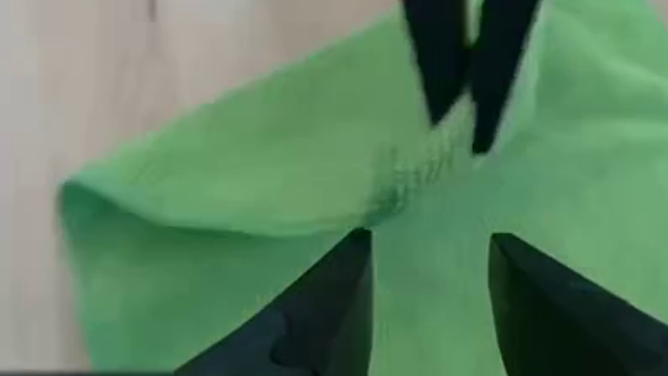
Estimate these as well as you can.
lateral offset of the green towel located at [634, 179] from the gripper fingers?

Right by 96 millimeters.

How far ahead of the fingertips is the green towel located at [634, 179], measured along the gripper's pointing direction?

126 millimeters.

